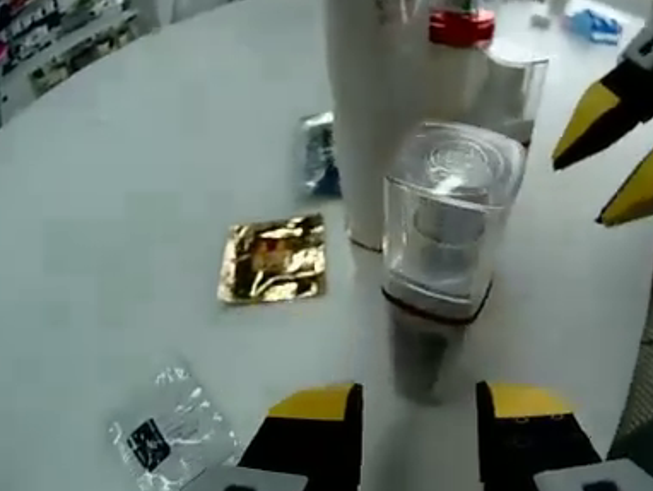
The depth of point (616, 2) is 1126 mm.
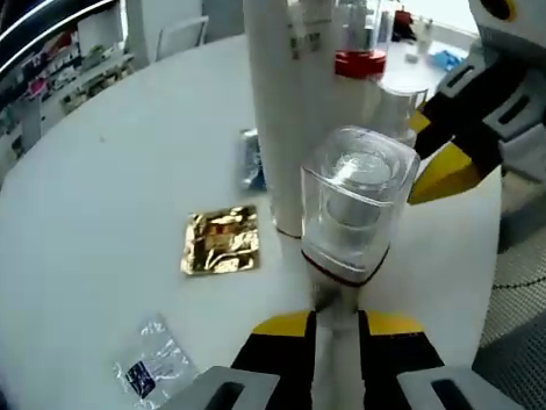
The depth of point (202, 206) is 226 mm.
